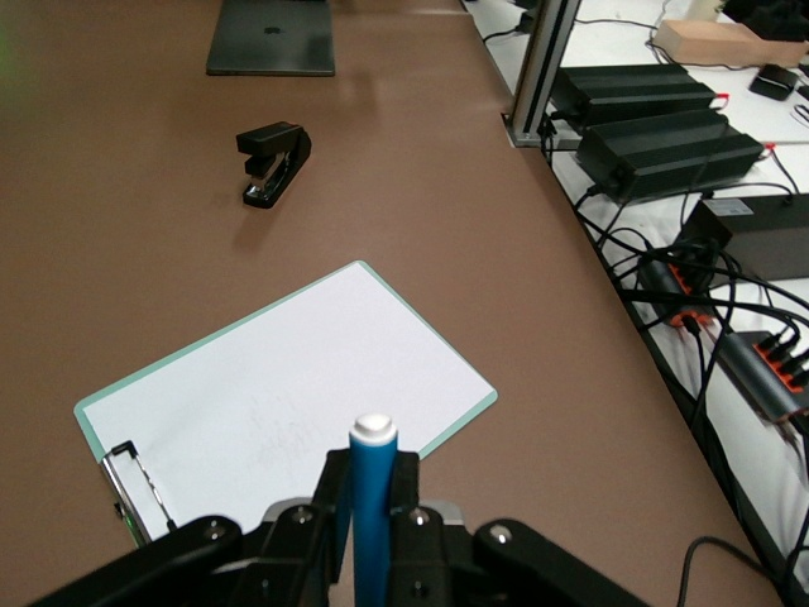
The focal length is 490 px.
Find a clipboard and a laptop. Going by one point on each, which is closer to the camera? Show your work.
Clipboard: pixel (225, 426), depth ≈ 41.7 cm
Laptop: pixel (262, 37), depth ≈ 88.9 cm
Depths: 41.7 < 88.9
Closer to the camera: clipboard
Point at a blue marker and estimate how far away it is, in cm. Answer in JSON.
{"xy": [372, 436], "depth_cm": 14.7}
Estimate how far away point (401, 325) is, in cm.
50.5
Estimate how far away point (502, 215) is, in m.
0.638
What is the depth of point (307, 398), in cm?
44.1
